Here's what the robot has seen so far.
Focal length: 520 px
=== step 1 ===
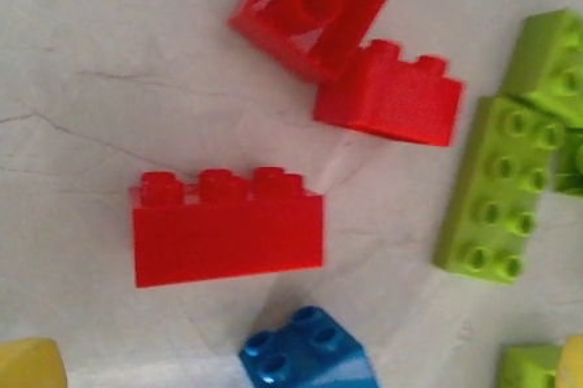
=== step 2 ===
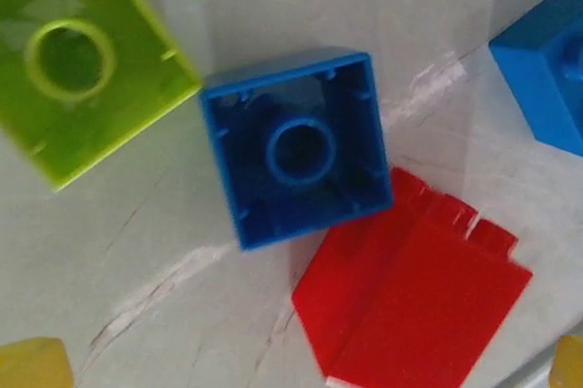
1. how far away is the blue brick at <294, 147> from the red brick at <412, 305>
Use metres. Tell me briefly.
That's roughly 0.040 m.
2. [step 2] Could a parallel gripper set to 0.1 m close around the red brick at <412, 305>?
yes
